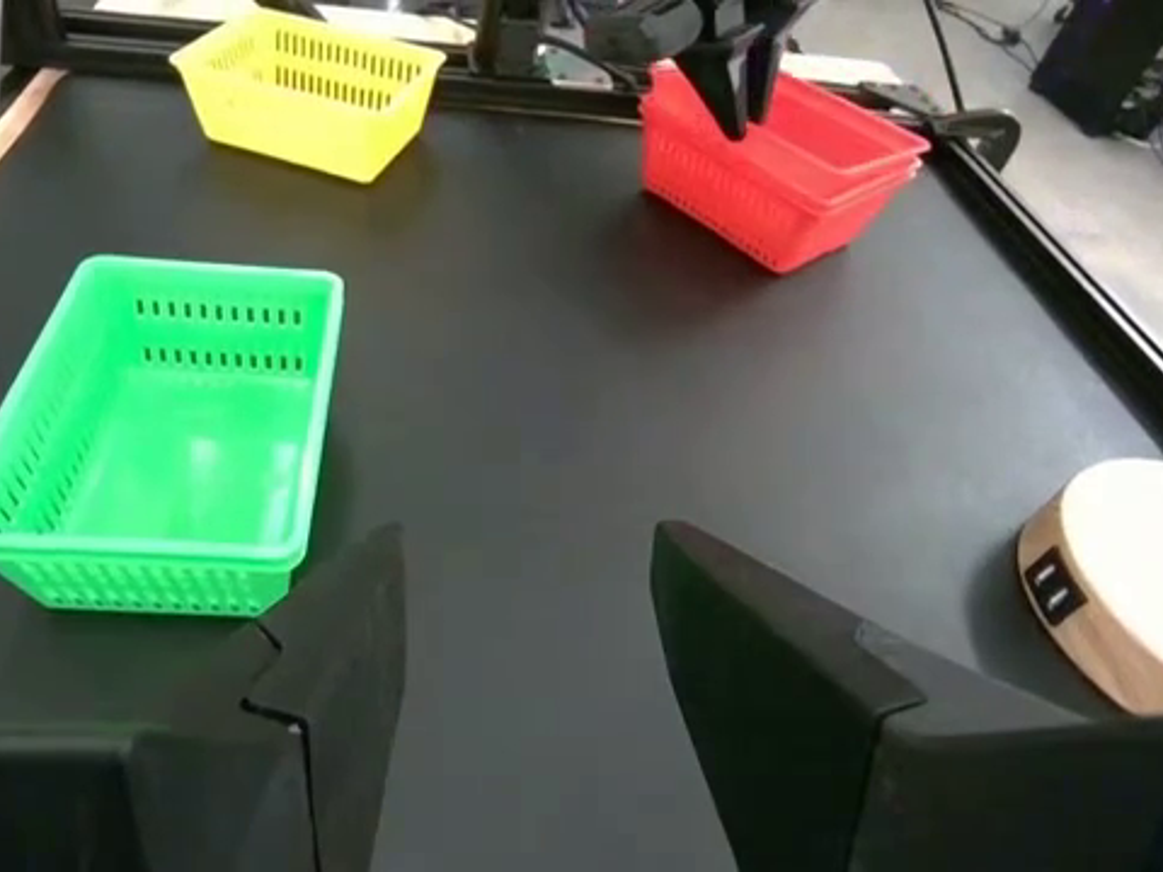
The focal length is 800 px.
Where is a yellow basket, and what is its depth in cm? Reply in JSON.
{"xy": [350, 85], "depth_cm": 57.7}
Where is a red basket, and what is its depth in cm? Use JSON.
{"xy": [786, 190], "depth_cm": 46.2}
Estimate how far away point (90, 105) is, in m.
0.561
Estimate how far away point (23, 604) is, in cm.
29.2
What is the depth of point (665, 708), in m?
0.290
